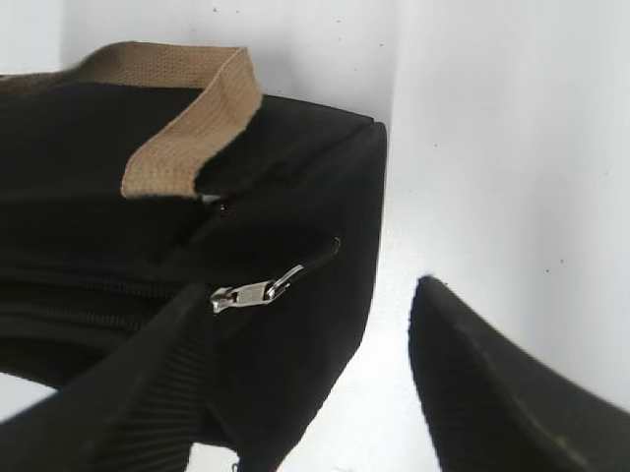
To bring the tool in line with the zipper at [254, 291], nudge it left.
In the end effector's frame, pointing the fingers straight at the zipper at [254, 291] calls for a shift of 21 mm left and 28 mm down.
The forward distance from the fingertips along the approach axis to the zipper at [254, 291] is 56 mm.
